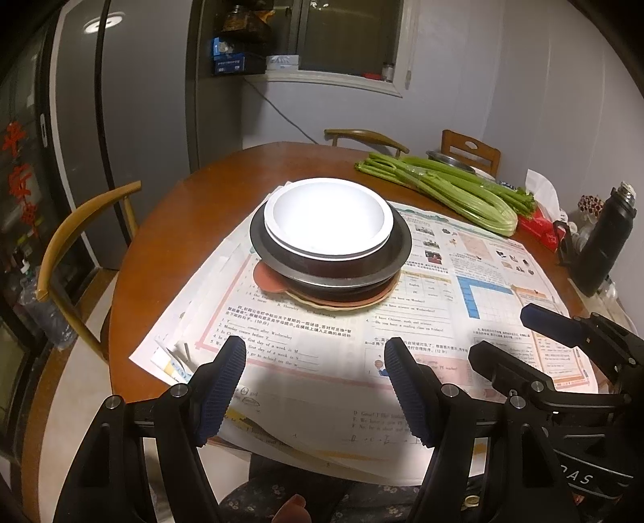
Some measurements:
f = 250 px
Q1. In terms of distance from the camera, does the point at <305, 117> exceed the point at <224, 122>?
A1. yes

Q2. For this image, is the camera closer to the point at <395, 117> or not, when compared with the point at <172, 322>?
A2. no

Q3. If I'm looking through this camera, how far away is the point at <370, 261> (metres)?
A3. 0.184

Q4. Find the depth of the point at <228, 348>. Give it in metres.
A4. 0.099

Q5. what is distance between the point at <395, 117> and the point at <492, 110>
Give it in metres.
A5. 0.694

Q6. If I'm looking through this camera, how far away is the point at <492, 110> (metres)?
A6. 1.021

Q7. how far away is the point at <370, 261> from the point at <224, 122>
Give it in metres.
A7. 1.218

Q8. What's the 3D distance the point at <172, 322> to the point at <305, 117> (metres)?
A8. 1.417

